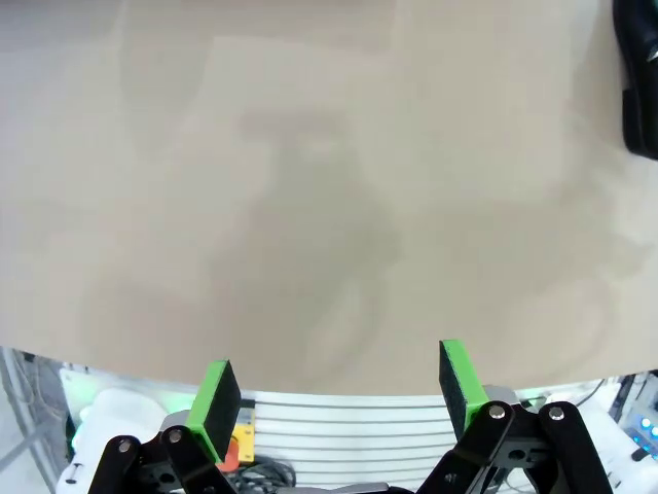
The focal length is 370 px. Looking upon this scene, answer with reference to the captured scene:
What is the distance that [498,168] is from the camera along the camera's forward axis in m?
0.312

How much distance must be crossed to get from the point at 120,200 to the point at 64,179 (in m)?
0.063

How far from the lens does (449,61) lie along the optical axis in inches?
11.03

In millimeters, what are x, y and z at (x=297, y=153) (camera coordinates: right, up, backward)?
(-26, 79, -288)

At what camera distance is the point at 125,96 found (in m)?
0.255

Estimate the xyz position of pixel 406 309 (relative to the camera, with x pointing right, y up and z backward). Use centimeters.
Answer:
(7.0, -5.2, -33.9)

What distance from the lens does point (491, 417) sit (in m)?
0.086

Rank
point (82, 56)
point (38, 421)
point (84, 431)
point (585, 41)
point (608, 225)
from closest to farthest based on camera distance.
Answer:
point (82, 56) → point (585, 41) → point (608, 225) → point (84, 431) → point (38, 421)

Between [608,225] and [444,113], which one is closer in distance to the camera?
[444,113]

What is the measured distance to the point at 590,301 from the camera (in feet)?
1.221

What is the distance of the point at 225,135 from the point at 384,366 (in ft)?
0.844

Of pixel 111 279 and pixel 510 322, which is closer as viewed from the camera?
pixel 111 279

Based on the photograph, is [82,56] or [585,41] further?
[585,41]

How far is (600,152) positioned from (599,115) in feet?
0.135

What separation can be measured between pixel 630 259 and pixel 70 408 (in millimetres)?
849

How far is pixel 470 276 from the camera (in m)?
0.338

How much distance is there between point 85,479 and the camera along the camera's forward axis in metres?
0.309

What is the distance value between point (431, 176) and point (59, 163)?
0.329m

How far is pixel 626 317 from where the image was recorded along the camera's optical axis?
0.393 meters

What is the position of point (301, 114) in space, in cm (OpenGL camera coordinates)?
(-2.3, 10.9, -28.0)

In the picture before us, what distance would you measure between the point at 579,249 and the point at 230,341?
376mm

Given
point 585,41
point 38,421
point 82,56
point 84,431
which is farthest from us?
point 38,421

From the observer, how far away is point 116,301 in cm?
30.1
